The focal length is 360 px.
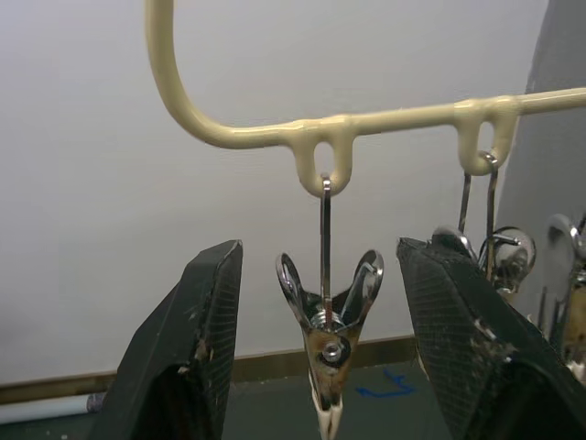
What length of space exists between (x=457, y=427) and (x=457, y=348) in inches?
0.60

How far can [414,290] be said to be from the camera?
9.5cm

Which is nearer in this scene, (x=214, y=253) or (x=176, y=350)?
(x=176, y=350)

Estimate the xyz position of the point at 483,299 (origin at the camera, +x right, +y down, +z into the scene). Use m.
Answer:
(0.036, 0.015, 0.068)

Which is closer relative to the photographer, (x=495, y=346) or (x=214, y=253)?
(x=495, y=346)

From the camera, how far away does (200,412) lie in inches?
2.42

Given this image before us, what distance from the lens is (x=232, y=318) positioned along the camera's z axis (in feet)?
0.265

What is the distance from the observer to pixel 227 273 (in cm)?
8.1

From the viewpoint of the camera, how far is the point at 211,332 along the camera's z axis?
66 millimetres

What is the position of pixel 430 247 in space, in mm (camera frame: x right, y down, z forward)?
(34, 7, 89)

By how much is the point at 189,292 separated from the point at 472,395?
0.056m

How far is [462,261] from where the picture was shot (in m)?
0.080

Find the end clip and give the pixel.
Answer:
[329, 329]

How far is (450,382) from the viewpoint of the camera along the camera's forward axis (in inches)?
2.85

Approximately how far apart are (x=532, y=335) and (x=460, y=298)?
0.013m

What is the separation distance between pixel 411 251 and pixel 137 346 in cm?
6.8

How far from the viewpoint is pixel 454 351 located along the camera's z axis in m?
0.070
